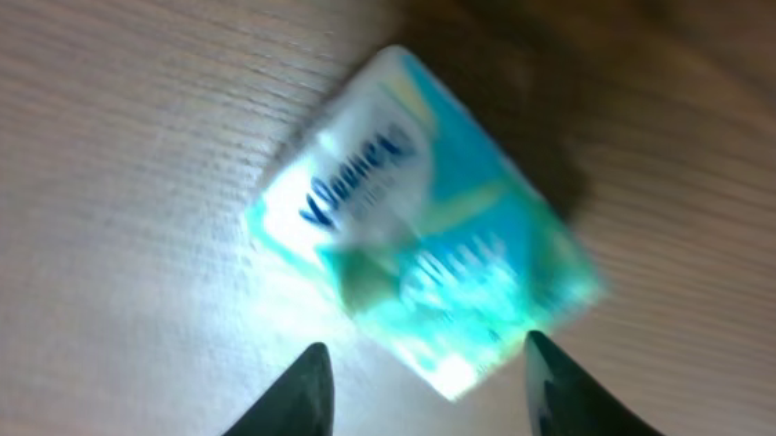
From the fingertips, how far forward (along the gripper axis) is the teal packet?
approximately 0.02 m
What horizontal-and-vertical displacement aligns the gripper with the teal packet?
0.00 m to the left; 0.03 m up
